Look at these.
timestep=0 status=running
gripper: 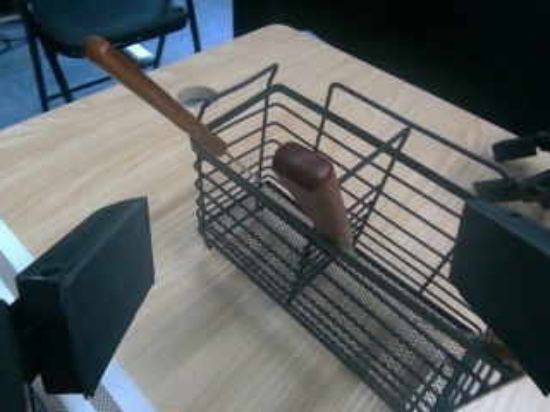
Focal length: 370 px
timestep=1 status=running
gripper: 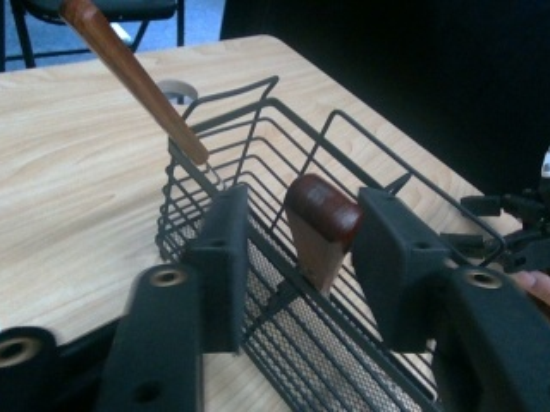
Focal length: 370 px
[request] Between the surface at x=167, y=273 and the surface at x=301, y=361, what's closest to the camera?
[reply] The surface at x=167, y=273.
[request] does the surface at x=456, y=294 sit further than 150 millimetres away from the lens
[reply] No.
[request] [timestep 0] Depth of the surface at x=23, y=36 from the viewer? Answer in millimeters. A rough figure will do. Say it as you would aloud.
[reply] One thousand six hundred seventy-nine millimetres.
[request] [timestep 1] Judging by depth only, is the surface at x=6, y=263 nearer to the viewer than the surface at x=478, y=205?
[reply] Yes.
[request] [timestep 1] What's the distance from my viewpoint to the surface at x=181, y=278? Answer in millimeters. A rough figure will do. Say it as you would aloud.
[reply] Sixty-nine millimetres.
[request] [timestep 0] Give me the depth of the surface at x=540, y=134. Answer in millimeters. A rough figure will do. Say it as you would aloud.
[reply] Three hundred ninety-eight millimetres.
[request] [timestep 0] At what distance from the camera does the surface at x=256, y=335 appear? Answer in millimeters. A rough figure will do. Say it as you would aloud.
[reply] Two hundred seventy-two millimetres.
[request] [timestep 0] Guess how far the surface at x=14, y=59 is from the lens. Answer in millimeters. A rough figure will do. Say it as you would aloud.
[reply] One thousand five hundred forty-nine millimetres.
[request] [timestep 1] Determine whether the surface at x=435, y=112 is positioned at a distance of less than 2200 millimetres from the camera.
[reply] Yes.
